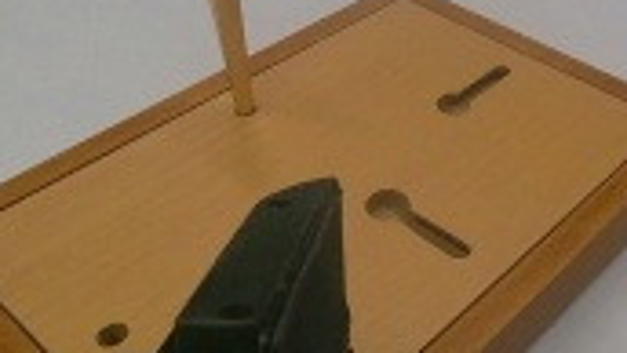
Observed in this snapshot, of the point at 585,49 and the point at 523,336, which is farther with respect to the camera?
the point at 585,49

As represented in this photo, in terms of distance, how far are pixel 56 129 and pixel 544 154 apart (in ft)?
0.49

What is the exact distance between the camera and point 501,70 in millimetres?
231

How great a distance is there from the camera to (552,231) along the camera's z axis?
0.18m

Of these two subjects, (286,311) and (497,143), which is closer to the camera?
(286,311)

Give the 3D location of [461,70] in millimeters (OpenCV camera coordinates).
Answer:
(44, -32, 232)

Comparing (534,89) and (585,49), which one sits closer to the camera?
(534,89)

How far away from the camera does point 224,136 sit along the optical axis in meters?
0.22

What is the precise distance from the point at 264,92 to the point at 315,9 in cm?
8.7

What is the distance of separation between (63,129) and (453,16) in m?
0.13

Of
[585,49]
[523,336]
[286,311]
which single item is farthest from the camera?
[585,49]

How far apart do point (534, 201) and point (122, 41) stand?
0.556 ft

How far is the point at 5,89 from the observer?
11.03 inches

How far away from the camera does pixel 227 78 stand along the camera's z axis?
219 millimetres

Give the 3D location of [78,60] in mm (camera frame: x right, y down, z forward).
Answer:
(-78, -40, 290)

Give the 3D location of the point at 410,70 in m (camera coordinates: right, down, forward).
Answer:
(0.029, -0.031, 0.234)

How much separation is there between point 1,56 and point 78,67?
0.092ft

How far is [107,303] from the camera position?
17.9 cm

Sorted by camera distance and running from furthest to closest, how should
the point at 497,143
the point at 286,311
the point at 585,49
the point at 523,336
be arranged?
the point at 585,49 > the point at 497,143 > the point at 523,336 > the point at 286,311

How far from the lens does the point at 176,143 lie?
21.6cm

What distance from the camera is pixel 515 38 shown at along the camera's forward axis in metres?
0.24

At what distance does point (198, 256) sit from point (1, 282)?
4.1cm

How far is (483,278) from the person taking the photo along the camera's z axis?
6.90 inches
